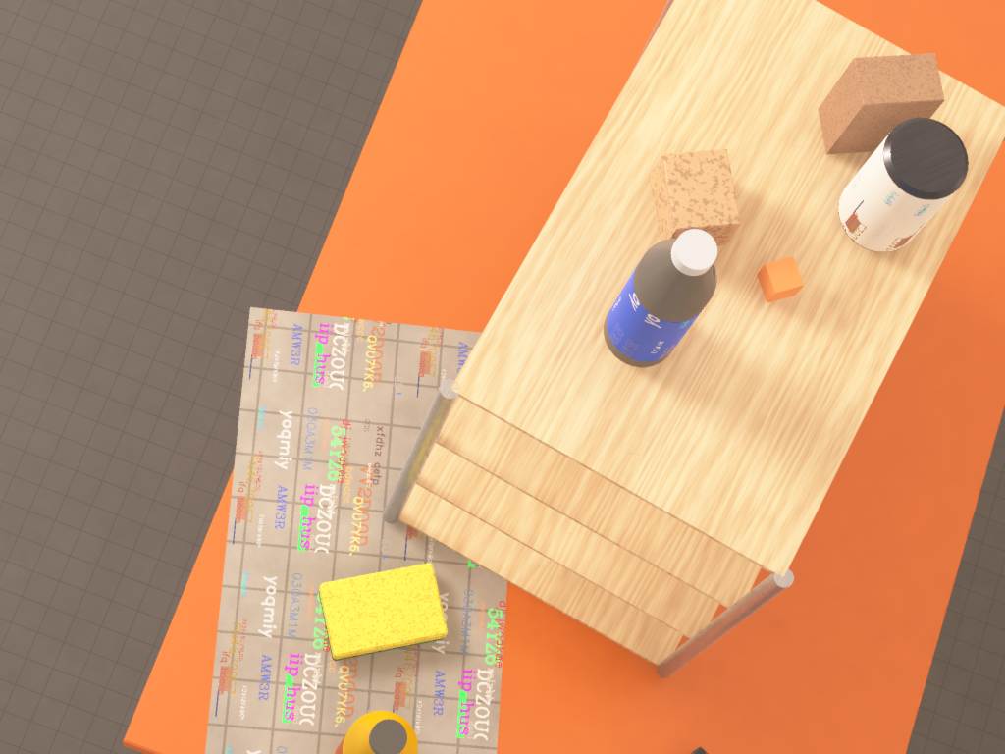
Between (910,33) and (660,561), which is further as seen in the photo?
(910,33)

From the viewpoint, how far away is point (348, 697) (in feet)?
6.713

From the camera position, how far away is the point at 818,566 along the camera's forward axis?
2.152 metres

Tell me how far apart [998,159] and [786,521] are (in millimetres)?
723

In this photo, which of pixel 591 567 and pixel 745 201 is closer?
pixel 745 201

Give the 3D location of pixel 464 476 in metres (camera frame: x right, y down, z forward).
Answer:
(-0.033, 0.086, 1.979)

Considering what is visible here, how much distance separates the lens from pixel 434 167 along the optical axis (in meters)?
2.210

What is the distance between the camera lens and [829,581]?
2149 mm

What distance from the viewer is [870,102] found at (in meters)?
1.736

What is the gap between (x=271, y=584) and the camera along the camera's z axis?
6.776ft

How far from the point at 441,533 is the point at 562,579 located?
120mm

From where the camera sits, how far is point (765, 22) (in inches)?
72.99

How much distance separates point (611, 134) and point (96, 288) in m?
1.264

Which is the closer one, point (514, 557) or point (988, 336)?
point (514, 557)

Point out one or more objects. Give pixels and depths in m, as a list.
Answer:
- block (780,279): 1.763 m
- bottle (661,298): 1.621 m

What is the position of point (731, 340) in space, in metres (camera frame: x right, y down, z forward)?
(0.177, -0.028, 1.768)

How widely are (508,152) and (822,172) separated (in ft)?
1.569

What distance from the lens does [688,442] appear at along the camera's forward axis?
1.738m
